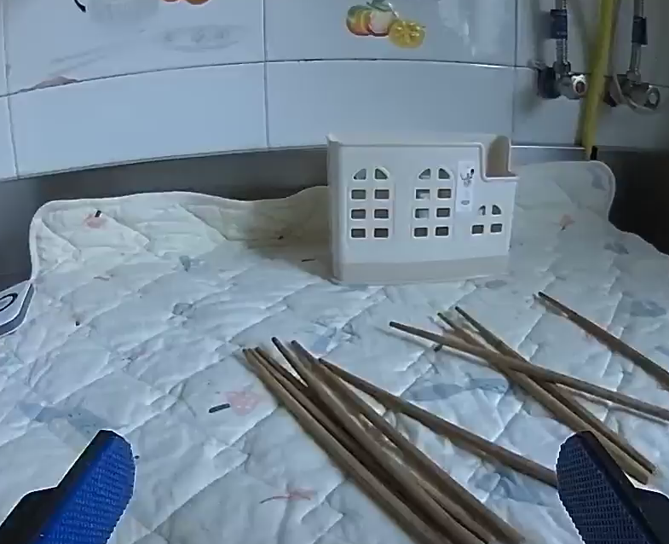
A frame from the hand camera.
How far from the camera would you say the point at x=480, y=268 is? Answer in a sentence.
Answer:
The distance between the camera and the point at x=480, y=268 comes out to 0.533 m.
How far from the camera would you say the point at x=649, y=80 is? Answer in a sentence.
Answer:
The distance between the camera and the point at x=649, y=80 comes out to 0.674 m.
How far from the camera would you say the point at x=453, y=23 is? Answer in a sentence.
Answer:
The distance between the camera and the point at x=453, y=23 comes out to 0.605 m.
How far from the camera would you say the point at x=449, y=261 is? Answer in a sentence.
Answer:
The distance between the camera and the point at x=449, y=261 comes out to 0.524 m.
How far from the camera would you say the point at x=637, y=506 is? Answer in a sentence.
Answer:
The distance between the camera and the point at x=637, y=506 comes out to 0.074 m.
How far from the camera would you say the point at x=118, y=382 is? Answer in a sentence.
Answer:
The distance between the camera and the point at x=118, y=382 comes out to 0.364 m.
